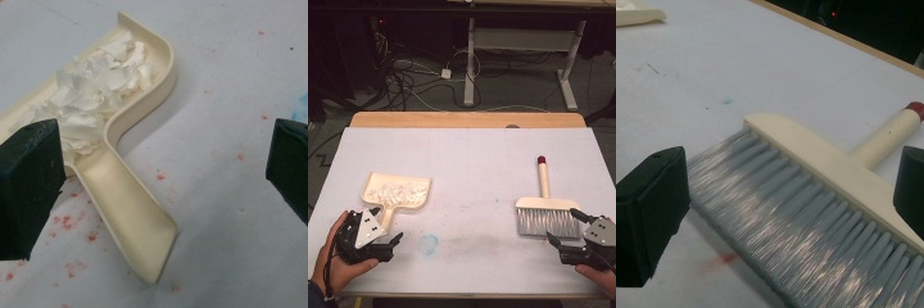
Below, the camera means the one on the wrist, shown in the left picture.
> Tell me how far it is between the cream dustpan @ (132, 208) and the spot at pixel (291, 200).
3.5 inches
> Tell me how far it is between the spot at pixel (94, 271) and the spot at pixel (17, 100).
6.4 inches
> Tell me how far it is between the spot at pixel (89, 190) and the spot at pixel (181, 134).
2.6 inches
